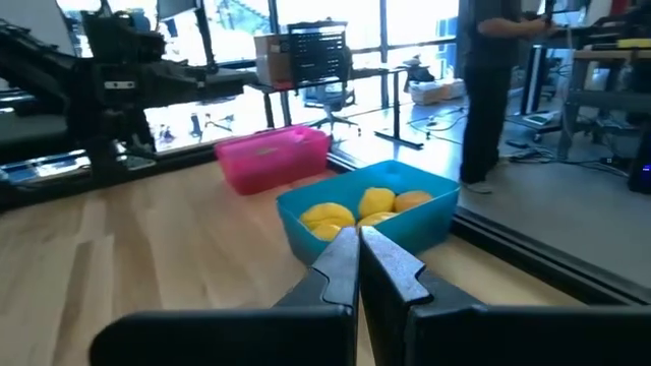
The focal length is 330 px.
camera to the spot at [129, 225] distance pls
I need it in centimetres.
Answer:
48.8 cm
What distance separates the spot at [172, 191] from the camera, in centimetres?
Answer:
59.2 cm
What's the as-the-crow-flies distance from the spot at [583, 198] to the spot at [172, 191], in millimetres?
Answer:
2545 mm
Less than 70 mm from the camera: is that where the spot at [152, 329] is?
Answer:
Yes
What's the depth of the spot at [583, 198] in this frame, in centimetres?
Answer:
219.1 cm
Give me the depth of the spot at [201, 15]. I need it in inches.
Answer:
51.2 in
